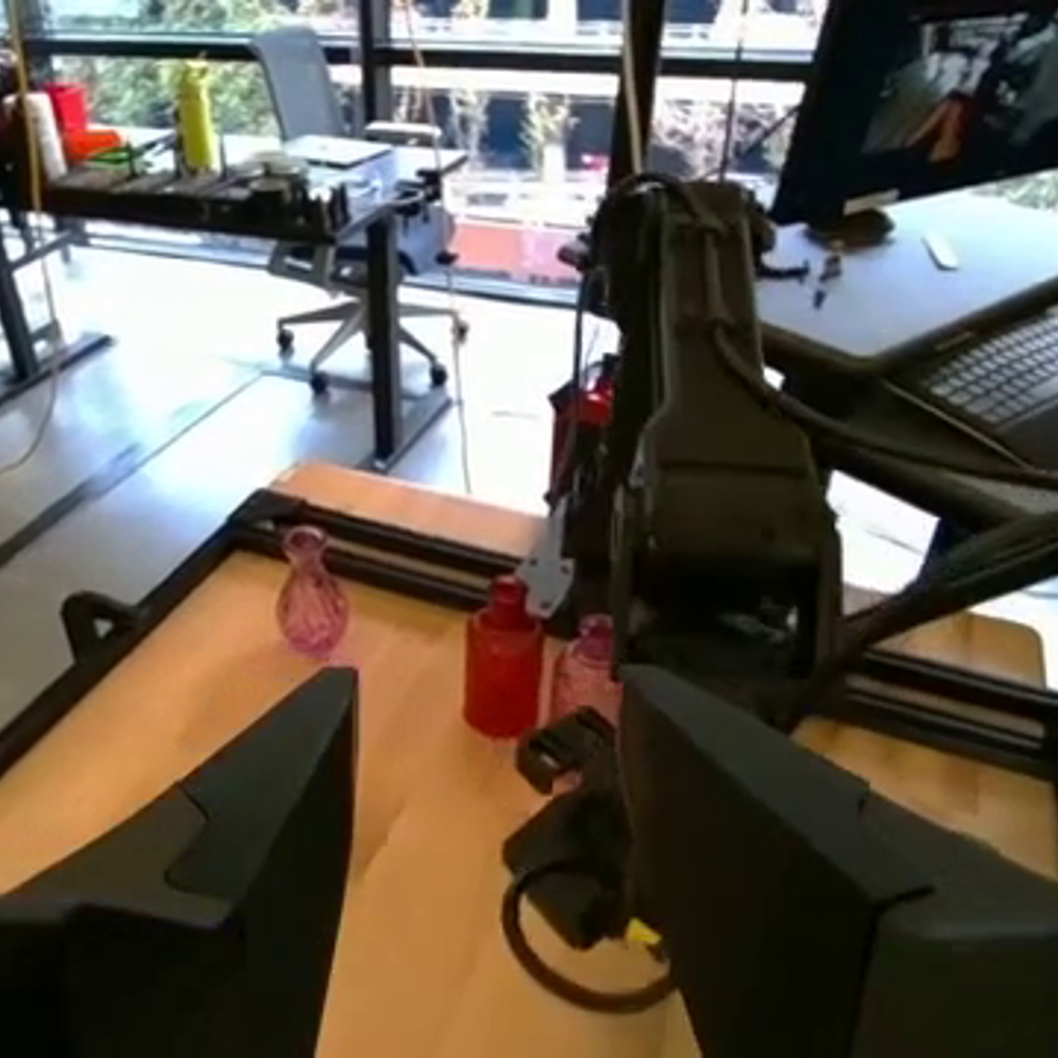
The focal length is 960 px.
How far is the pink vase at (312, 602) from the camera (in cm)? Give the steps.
Real size: about 11.5 cm
Edge pixels: (312, 527), (312, 656)
Apparent size = 656 - 527 = 129 px
Distance = focal length * real size / apparent size = 960 * 11.5 / 129 = 85.6 cm
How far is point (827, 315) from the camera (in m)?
1.004
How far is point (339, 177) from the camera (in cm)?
218.0
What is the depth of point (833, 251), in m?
1.151
